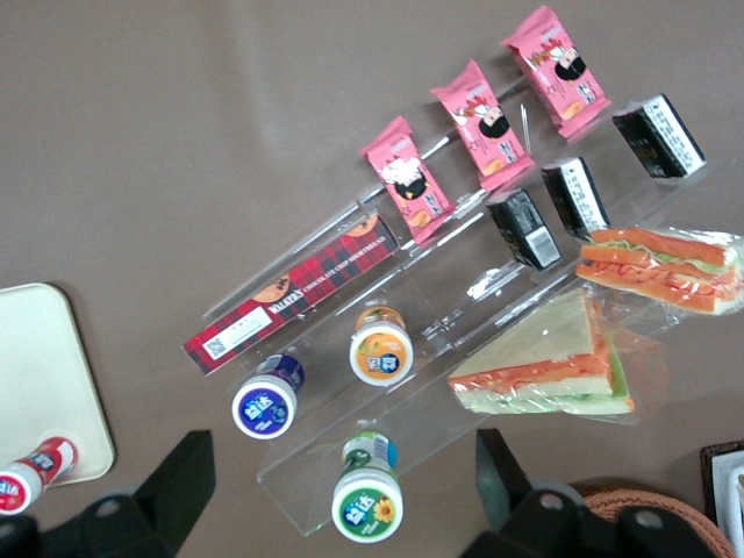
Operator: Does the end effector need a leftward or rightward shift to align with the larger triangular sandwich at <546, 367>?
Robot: Right
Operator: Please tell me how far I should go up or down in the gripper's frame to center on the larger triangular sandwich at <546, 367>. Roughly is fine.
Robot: 4 centimeters down
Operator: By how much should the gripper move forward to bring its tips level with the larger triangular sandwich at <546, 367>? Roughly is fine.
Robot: Approx. 18 centimeters
